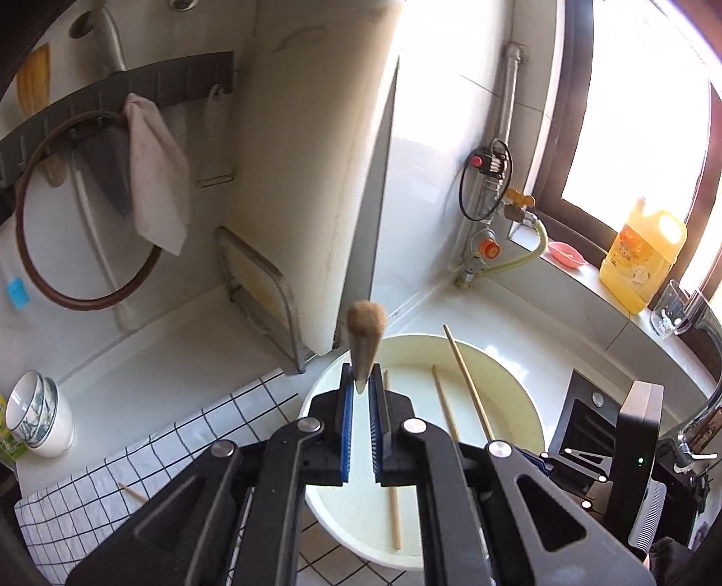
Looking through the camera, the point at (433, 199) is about 13.7 in away.
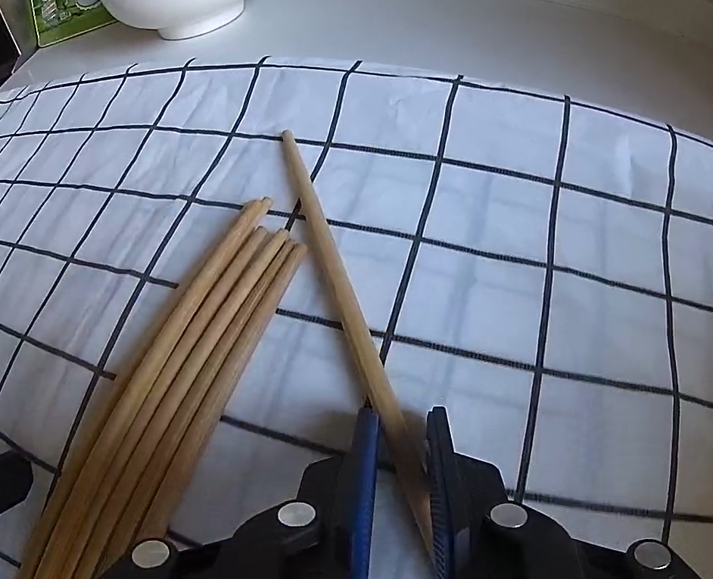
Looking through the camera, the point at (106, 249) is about 6.8 in away.
